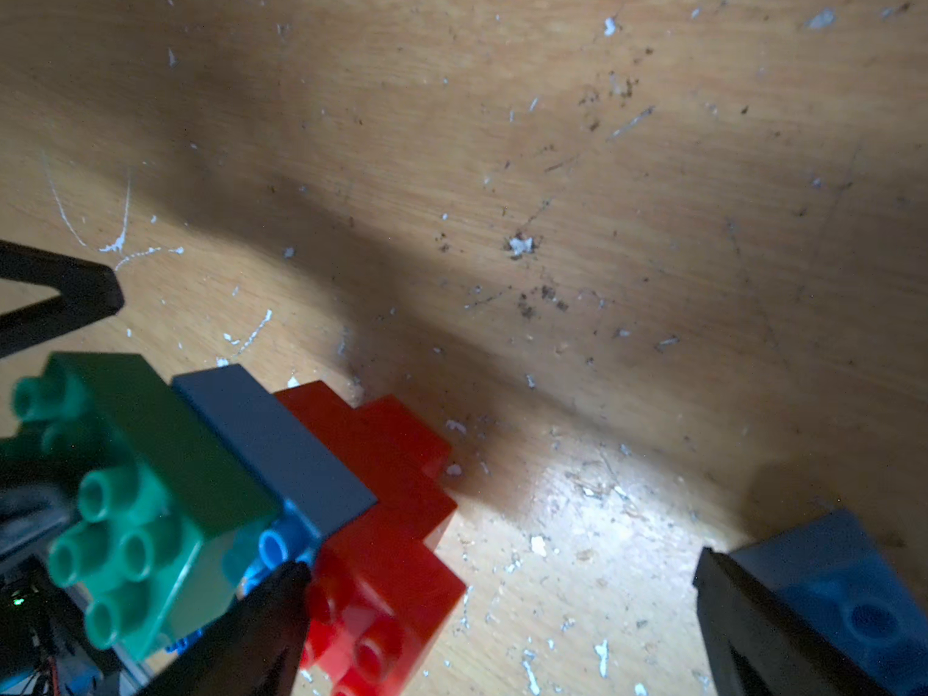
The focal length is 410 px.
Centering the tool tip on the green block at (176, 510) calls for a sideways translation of 0.06 m to the left.
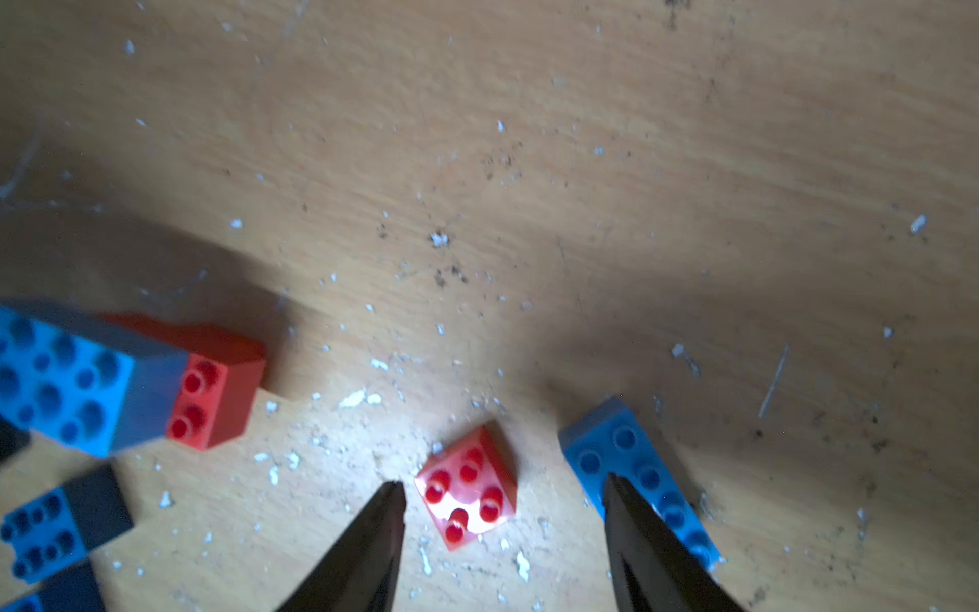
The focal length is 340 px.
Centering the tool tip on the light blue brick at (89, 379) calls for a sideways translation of 0.13 m to the left.
